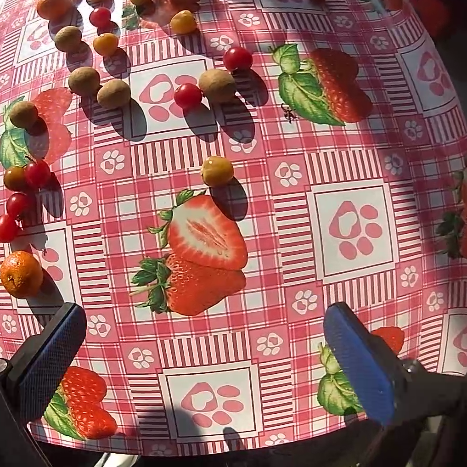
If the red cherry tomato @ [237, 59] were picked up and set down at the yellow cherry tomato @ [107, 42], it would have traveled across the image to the left.
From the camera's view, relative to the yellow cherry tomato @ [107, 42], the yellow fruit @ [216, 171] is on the right.
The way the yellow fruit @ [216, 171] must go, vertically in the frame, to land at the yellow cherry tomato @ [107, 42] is up.
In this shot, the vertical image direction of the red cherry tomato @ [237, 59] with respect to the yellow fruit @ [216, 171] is up.
